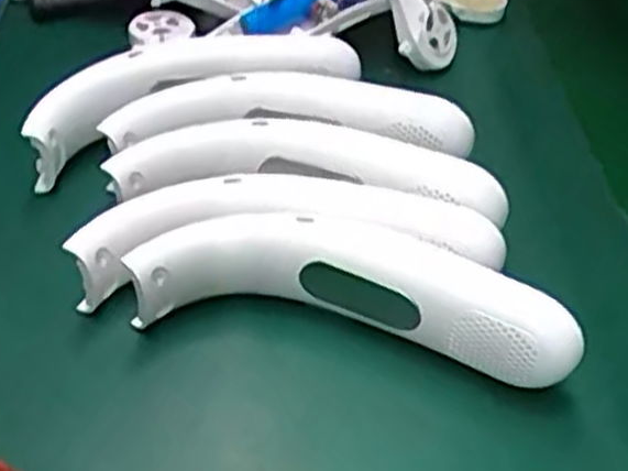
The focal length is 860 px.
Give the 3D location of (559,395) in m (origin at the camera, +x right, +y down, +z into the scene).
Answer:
(0.110, 0.072, 0.383)

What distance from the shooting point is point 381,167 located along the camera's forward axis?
42.9 centimetres

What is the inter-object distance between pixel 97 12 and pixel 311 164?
25.2 centimetres

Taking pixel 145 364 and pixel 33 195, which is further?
pixel 33 195

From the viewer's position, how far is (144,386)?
15.32 inches

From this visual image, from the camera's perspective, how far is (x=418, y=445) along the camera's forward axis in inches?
14.10

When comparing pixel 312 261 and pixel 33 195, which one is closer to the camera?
pixel 312 261

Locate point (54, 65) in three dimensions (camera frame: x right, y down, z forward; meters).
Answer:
(-0.182, -0.119, 0.618)

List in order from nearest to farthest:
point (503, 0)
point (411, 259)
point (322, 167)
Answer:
point (411, 259)
point (322, 167)
point (503, 0)

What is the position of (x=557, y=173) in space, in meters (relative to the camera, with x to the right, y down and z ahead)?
(0.163, -0.042, 0.577)

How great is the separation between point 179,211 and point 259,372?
8.4 centimetres

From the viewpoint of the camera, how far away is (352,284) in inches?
15.45

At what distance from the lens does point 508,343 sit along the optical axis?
36.7 cm

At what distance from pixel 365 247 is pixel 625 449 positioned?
0.467 feet

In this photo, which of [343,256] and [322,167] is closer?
[343,256]

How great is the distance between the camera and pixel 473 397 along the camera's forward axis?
1.252 feet

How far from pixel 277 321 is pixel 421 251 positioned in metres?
0.077

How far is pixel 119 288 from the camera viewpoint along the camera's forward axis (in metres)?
0.410

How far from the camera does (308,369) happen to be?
387 mm

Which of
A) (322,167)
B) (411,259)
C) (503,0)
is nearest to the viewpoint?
(411,259)

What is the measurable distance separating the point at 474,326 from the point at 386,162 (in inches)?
3.99

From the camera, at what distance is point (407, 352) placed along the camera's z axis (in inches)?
15.70

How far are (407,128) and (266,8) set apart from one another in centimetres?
15.6
